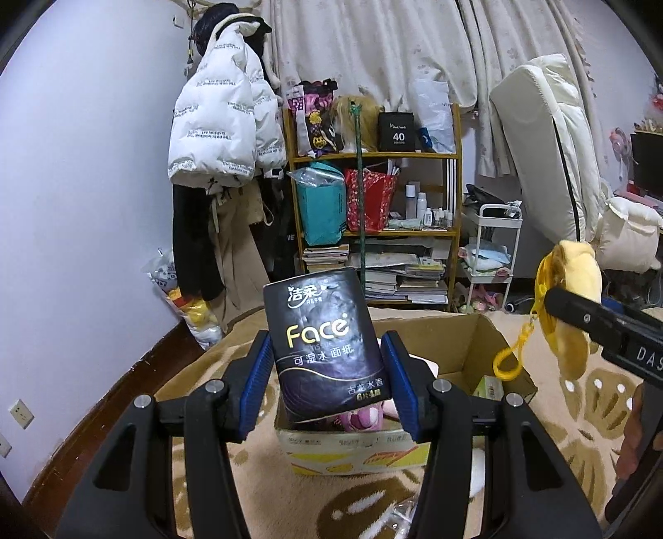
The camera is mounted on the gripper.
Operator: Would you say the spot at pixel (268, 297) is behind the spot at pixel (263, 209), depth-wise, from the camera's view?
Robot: no
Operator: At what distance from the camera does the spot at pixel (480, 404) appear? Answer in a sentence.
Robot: Judging by eye, the spot at pixel (480, 404) is 6.5 cm from the camera.
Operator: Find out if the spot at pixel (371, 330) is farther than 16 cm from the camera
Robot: no
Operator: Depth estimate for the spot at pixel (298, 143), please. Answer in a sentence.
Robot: The camera is separated from the spot at pixel (298, 143) by 93.9 cm.
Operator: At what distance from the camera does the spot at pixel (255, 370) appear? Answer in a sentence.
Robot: Seen from the camera, the spot at pixel (255, 370) lies at a depth of 8.5 cm.
